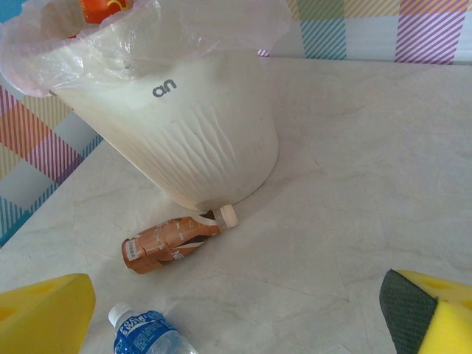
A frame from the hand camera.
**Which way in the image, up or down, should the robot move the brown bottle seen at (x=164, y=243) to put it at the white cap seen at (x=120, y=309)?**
down

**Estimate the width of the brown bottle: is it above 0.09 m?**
no

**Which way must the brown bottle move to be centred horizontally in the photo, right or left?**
right

